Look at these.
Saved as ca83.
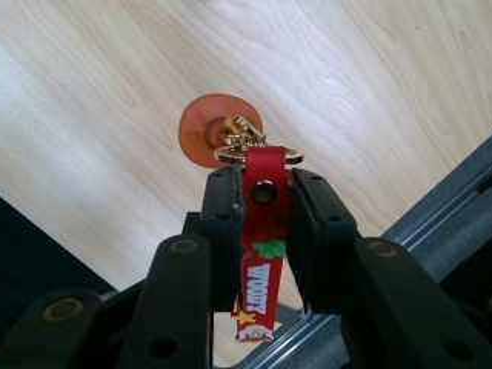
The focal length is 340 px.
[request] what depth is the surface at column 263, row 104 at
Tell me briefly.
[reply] Estimated at 31.2 cm.
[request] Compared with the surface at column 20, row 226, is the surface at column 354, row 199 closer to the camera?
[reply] no
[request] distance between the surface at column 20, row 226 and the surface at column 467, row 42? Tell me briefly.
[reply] Best guess: 48.0 cm.
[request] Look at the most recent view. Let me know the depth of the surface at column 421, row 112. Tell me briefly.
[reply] Looks like 35.8 cm.
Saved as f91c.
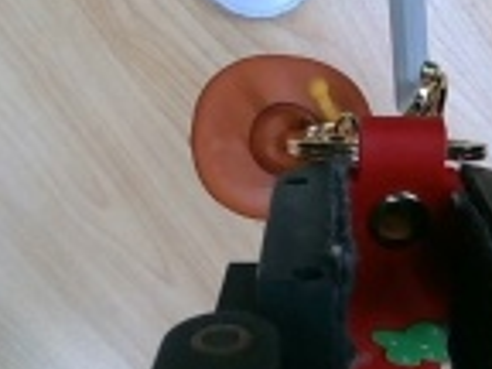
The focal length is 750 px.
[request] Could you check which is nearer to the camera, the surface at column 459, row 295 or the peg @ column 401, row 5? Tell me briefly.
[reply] the surface at column 459, row 295
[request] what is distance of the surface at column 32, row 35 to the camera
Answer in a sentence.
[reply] It's roughly 34.1 cm from the lens.
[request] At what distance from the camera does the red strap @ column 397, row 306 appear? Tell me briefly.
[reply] 11.0 cm or so.
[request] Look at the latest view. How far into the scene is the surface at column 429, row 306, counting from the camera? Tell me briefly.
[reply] Approximately 11.0 cm.
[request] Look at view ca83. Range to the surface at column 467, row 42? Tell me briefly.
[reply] 34.7 cm, roughly.
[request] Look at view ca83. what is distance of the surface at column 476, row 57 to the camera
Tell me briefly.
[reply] Close to 35.4 cm.
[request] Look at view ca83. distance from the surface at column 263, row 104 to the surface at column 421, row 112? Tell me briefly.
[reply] approx 17.6 cm
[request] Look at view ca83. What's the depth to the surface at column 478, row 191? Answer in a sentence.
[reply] That's 123.3 cm.
